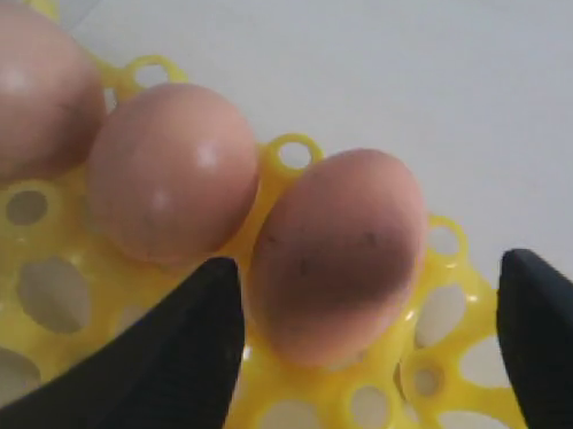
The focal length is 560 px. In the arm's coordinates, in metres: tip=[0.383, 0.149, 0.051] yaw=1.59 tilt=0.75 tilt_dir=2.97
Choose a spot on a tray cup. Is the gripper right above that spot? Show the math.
Tray cup: pixel (341, 390)
Where the gripper would land: (359, 301)
Offset right in the picture: about 0.002 m
Offset up in the picture: about -0.020 m
Picture right, in the arm's axes = (cos(yaw), sin(yaw)) = (cos(1.59), sin(1.59)) = (-0.019, 1.000)
Picture up, in the arm's axes = (-sin(yaw), cos(yaw)) = (-1.000, -0.019)
Move = offset right * picture right + offset up * picture up = 0.002 * (-0.019, 1.000) + (-0.020) * (-1.000, -0.019) = (0.020, 0.002) m
Goal = tip + move = (0.383, 0.149) + (0.020, 0.002) = (0.403, 0.151) m
Distance to move = sqrt(0.020^2 + 0.002^2) = 0.02010 m
Lined up (within 0.02 m)? 0.02010 >= 0.02, so no
